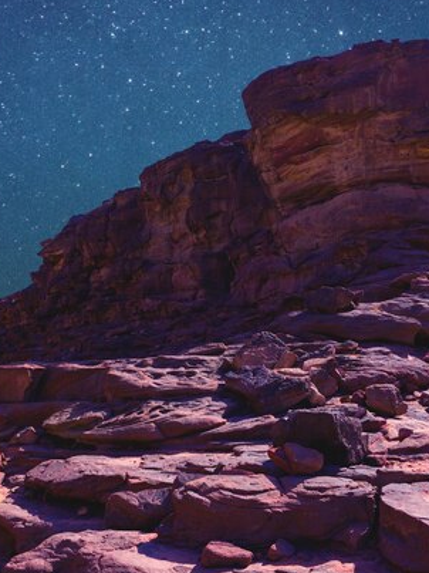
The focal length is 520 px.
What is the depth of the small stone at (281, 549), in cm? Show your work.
Edges: (266, 550), (296, 550)
Physical span ≈ 30.7 cm
Span in pixels = 296 - 266 = 30 px
Depth = focal length · physical span / span in pixels = 520 · 30.7 / 30 = 532.1 cm
